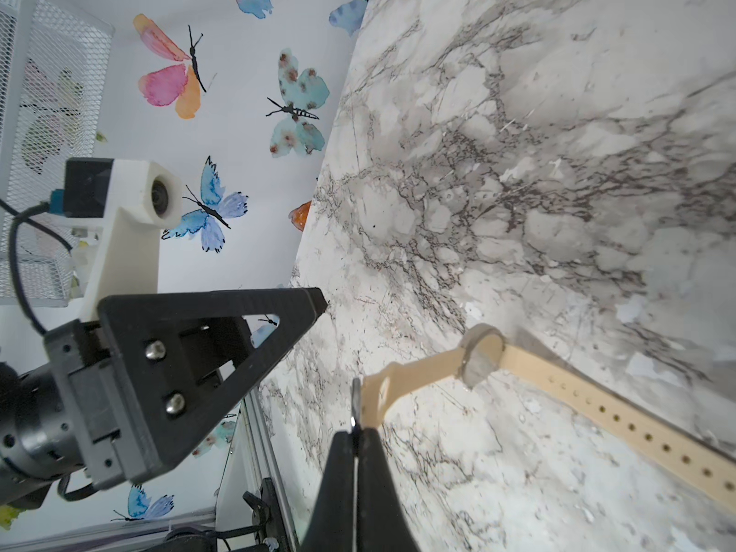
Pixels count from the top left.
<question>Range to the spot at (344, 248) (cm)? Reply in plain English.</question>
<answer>I'd say 37.7 centimeters.</answer>
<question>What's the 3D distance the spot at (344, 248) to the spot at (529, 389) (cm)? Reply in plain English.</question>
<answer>Somewhere around 24.9 centimeters.</answer>
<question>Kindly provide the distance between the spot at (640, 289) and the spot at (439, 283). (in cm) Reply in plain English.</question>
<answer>Roughly 11.7 centimeters in a straight line.</answer>
